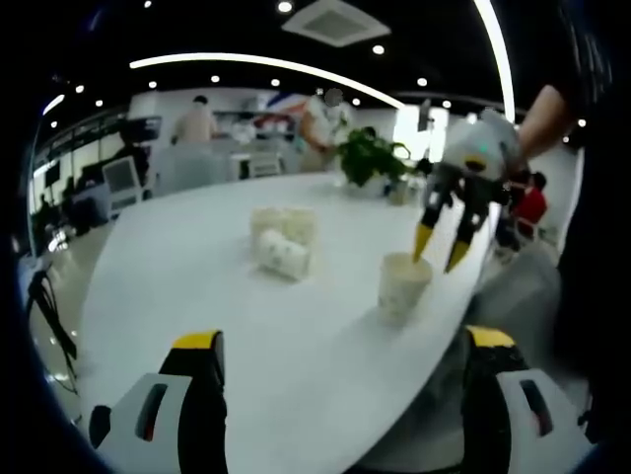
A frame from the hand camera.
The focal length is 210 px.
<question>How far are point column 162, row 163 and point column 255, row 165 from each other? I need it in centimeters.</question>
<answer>207</answer>
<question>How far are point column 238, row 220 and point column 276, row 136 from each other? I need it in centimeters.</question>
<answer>511</answer>
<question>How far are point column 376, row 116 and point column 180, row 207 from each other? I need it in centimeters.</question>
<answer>615</answer>
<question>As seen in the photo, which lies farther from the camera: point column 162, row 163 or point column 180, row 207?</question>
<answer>point column 162, row 163</answer>
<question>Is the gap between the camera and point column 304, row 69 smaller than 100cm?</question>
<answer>No.</answer>
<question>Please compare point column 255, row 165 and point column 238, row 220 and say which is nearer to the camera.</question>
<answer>point column 238, row 220</answer>
